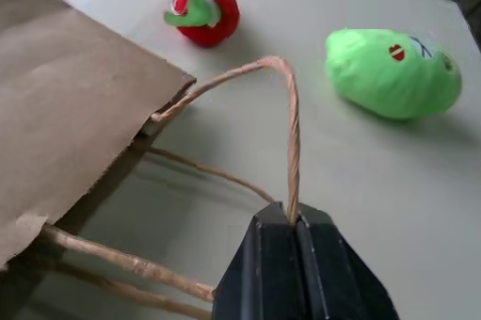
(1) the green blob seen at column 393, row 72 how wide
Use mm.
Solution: The green blob seen at column 393, row 72: about 59 millimeters.
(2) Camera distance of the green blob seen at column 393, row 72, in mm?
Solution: That's 238 millimeters.
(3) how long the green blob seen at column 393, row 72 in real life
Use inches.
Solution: It's about 3.6 inches long.
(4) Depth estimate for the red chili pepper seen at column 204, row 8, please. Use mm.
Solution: I'd say 239 millimeters.
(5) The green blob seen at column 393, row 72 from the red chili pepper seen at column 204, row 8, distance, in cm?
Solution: That's roughly 12.8 centimeters.
